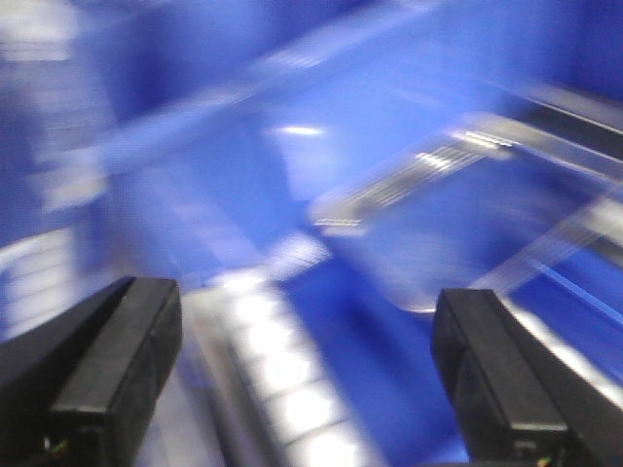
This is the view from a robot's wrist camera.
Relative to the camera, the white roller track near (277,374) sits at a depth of 37 centimeters.
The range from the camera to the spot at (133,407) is 9 centimeters.
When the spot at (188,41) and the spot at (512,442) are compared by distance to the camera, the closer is the spot at (512,442).
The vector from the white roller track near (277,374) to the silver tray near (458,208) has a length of 22 centimeters.
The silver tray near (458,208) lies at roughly 45 centimeters from the camera.
